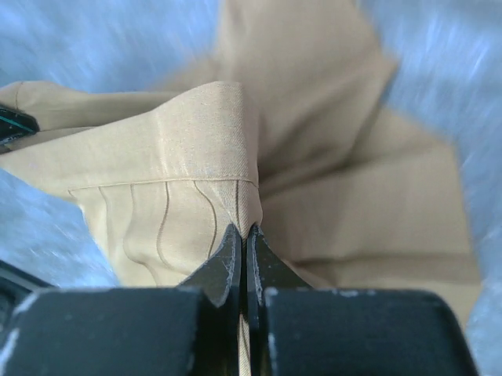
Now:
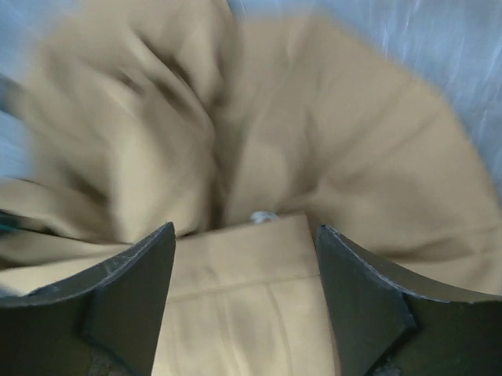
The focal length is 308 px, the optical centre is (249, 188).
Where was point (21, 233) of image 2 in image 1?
moved
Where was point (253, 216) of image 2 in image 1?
moved
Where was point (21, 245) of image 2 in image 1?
moved
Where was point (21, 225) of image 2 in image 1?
moved
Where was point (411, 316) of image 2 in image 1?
on the gripper
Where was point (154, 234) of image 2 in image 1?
on the gripper
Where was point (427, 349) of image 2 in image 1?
on the gripper
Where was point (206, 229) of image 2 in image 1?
moved
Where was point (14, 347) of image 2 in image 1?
on the gripper
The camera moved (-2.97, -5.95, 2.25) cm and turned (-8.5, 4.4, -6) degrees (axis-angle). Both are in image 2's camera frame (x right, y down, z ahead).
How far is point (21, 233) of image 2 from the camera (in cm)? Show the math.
In image 1: it moved, so can't triangulate
Depth ≈ 23.4 cm
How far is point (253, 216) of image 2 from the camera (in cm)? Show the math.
In image 1: it moved, so can't triangulate
Depth ≈ 25.0 cm
